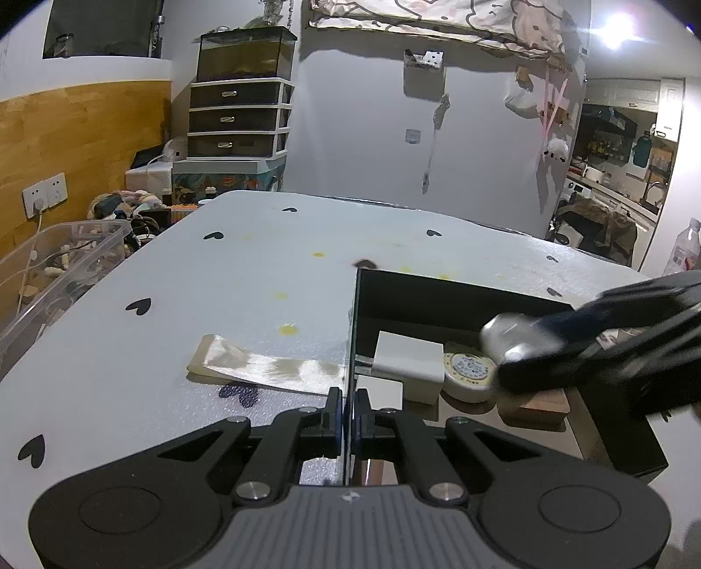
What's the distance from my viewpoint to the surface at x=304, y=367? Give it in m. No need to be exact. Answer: 0.25 meters.
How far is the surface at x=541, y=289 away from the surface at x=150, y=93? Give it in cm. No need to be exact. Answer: 143 centimeters.
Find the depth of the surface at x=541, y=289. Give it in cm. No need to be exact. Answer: 43 centimeters.
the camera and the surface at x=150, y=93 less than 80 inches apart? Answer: Yep.
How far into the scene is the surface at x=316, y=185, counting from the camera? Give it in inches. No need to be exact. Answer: 48 inches.
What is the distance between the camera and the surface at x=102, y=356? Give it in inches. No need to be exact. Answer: 9 inches.
